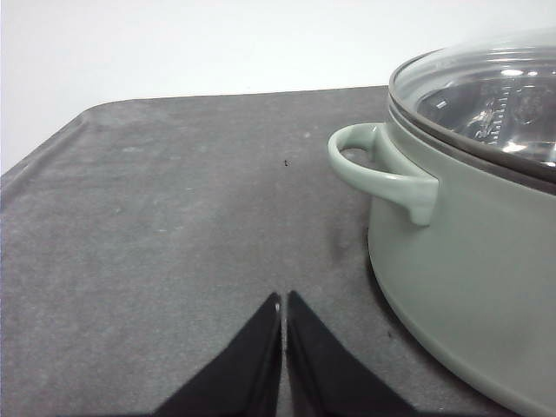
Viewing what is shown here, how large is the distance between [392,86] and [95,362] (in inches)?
9.90

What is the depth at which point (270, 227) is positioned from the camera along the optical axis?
1.214 ft

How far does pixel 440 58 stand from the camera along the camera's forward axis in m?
0.278

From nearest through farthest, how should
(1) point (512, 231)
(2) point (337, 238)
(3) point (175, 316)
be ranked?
(1) point (512, 231)
(3) point (175, 316)
(2) point (337, 238)

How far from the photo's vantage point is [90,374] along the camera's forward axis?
0.247 m

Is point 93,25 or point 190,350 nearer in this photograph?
point 190,350

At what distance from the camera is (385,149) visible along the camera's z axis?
21.4 centimetres

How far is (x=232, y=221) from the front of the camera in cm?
38.0

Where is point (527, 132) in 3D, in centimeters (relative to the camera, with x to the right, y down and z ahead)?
(18.7, -5.9, 31.2)

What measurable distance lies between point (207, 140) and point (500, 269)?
0.459 m

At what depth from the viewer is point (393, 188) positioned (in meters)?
0.181

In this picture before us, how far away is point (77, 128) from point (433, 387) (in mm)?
636

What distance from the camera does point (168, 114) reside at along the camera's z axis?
2.195 ft

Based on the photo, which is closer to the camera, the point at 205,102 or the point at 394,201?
the point at 394,201

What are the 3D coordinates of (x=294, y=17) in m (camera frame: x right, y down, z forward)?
(0.008, -0.320, 0.668)

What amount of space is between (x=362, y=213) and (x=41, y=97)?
0.662m

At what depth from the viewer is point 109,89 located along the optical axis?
2.370 feet

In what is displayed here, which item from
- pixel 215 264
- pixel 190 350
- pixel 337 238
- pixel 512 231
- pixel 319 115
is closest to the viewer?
pixel 512 231

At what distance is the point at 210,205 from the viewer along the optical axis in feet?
1.338

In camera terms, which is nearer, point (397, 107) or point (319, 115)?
point (397, 107)

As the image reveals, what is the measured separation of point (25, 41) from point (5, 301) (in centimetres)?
56.7

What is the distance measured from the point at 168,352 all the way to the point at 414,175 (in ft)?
0.624

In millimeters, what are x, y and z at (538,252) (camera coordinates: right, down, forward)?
(93, 17, 149)
